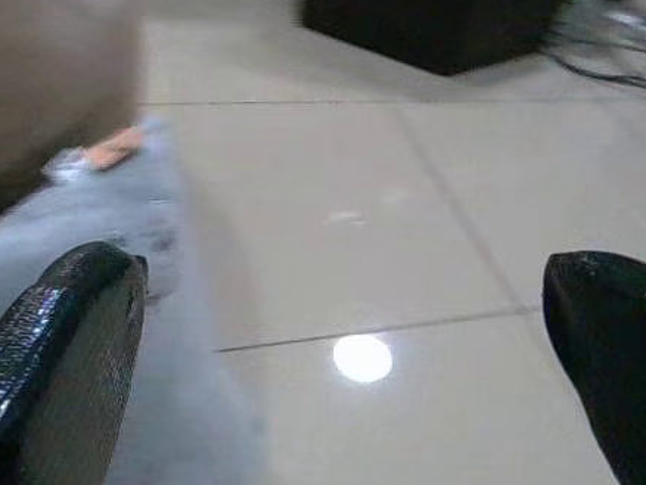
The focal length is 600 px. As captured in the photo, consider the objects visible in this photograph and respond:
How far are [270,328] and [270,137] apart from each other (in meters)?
0.365

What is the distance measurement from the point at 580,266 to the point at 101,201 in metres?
0.327

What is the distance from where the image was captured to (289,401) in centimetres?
66.3

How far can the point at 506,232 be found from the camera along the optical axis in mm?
914

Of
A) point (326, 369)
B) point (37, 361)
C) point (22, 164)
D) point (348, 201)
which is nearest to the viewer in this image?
point (37, 361)

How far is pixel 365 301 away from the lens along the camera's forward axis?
78.5cm

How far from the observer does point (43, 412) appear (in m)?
0.063

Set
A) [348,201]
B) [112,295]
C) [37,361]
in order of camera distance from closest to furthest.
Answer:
[37,361]
[112,295]
[348,201]

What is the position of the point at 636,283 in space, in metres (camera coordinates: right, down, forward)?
(0.042, 0.005, 0.082)

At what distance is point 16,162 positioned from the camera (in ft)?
1.266

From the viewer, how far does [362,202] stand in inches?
35.62

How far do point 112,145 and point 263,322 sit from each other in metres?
0.382

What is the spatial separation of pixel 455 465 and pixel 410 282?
0.828ft

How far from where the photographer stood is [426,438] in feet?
2.169

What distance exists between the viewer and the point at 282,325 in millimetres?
737

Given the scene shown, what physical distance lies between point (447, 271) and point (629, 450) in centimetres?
77.0

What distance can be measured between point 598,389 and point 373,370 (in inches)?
25.07

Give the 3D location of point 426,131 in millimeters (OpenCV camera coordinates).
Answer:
(182, -196, 1058)

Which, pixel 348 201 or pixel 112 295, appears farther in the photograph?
pixel 348 201

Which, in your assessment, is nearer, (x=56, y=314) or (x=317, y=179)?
(x=56, y=314)

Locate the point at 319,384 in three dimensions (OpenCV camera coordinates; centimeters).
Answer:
(-0.5, 16.1, 68.7)

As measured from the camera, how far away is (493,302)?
820 mm

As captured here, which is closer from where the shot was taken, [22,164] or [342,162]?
[22,164]
